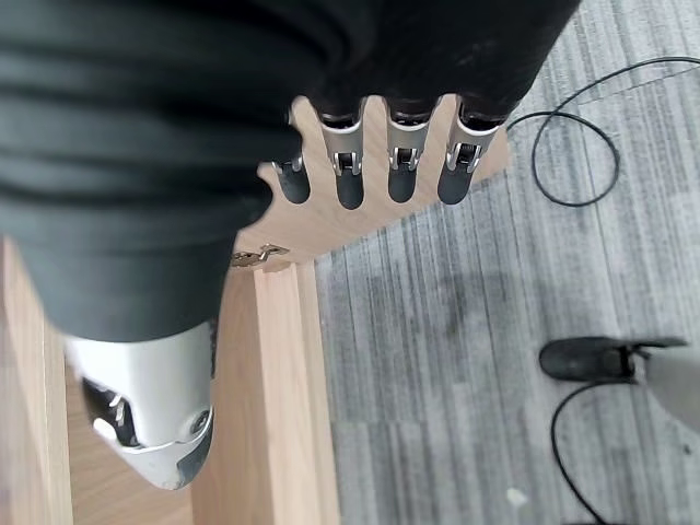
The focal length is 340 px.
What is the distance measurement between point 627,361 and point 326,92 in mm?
613

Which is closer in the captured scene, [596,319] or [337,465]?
[596,319]

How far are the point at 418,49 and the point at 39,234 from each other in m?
0.07

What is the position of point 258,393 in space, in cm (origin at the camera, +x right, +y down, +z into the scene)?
(-15.8, 24.3, 73.2)

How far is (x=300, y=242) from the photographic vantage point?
0.61 m

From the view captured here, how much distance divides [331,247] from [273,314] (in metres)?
0.19

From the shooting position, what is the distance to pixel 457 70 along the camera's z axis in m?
0.07

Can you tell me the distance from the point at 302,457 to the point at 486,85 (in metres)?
0.72

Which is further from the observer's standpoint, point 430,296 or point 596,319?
point 430,296

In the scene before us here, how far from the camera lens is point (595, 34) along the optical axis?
0.54 metres

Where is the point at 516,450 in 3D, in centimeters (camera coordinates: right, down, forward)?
(29.9, 27.8, 56.1)

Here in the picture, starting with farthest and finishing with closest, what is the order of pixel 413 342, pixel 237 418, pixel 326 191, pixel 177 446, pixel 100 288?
pixel 237 418 → pixel 413 342 → pixel 326 191 → pixel 177 446 → pixel 100 288

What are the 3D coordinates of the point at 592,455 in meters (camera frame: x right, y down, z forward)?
(0.390, 0.265, 0.514)

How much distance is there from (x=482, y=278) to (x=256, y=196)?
1.982ft

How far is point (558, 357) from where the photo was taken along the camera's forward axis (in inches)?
20.97

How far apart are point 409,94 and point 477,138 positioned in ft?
0.20

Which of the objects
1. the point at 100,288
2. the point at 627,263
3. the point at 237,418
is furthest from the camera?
the point at 237,418

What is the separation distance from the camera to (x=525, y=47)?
7.0 centimetres

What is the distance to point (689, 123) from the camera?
48.4 centimetres

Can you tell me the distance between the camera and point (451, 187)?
0.17 meters

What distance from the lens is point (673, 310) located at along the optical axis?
481 millimetres

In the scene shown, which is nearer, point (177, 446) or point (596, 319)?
point (177, 446)

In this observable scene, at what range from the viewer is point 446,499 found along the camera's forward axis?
0.61m
